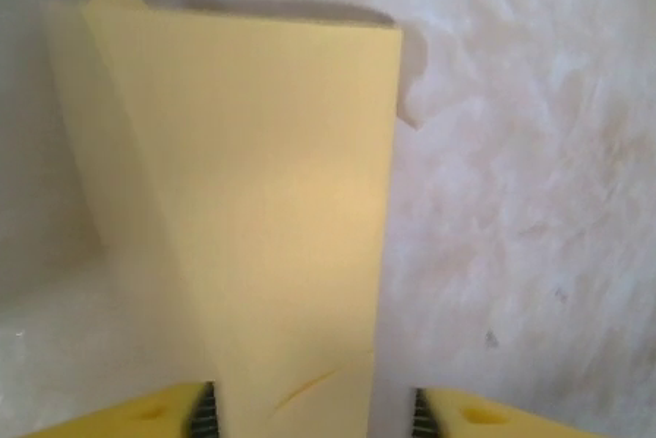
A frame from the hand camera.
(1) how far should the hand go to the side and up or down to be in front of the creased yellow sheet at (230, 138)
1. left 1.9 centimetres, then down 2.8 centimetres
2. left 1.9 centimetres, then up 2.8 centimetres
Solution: 2. left 1.9 centimetres, then up 2.8 centimetres
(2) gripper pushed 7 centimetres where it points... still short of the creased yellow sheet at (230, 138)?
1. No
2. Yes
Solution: 1. No
